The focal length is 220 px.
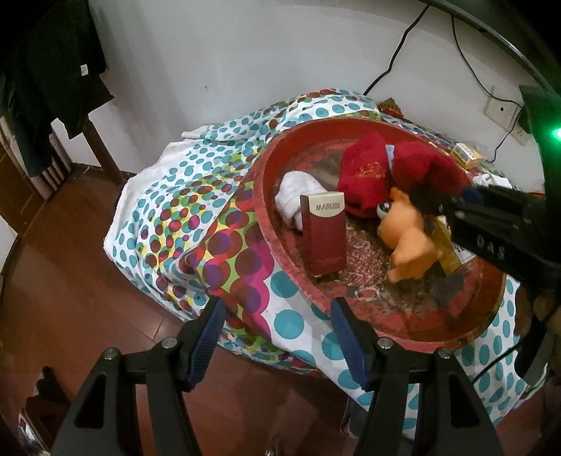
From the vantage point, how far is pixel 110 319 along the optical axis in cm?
75.1

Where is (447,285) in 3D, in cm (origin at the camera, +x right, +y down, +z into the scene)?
(18.1, 4.6, 17.3)

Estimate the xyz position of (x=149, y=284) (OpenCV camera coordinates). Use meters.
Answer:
(-0.234, 0.077, 0.342)

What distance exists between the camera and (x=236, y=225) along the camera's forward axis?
21.3cm

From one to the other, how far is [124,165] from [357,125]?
130.4cm

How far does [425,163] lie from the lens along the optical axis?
0.14 meters

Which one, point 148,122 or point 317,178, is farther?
point 148,122

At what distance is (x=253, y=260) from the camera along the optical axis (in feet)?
0.63

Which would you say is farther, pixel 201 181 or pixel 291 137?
pixel 201 181

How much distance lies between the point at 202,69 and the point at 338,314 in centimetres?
67.7

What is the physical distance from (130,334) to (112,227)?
2.024 feet

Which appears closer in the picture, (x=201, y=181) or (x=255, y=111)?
(x=201, y=181)

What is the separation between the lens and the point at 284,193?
194mm

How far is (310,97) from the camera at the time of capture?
357 mm

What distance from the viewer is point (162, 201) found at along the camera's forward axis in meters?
0.37

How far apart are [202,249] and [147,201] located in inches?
11.32

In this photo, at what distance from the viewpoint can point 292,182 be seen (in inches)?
7.66

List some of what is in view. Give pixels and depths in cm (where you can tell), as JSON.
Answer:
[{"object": "polka-dot cloth", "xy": [168, 225], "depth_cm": 34.2}, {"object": "maroon box", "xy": [324, 235], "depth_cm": 15.5}, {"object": "wooden floor", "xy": [70, 298]}, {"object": "orange toy", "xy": [407, 239], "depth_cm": 15.4}]
